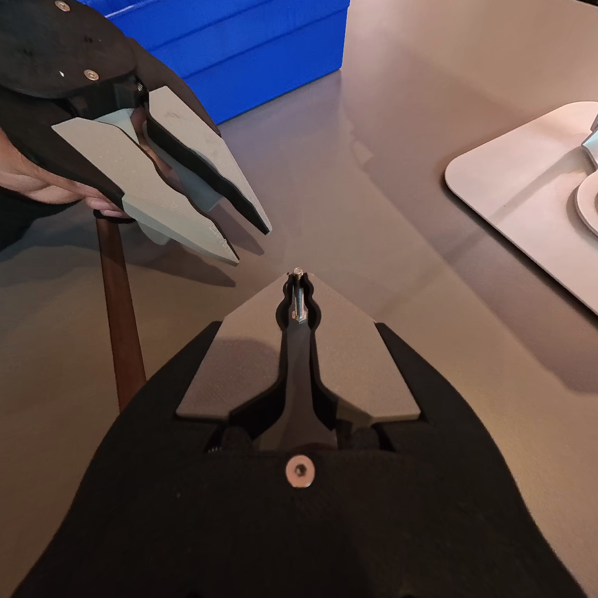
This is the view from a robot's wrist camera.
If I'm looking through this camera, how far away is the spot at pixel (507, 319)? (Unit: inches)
~6.2 inches

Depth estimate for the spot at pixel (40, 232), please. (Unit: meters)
~0.250 meters

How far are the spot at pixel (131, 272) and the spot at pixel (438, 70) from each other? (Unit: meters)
~0.380 meters

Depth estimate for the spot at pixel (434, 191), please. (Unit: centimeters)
~20.7 centimeters

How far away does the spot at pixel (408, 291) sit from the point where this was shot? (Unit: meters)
~0.173 meters

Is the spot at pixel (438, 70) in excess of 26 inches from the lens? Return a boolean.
false

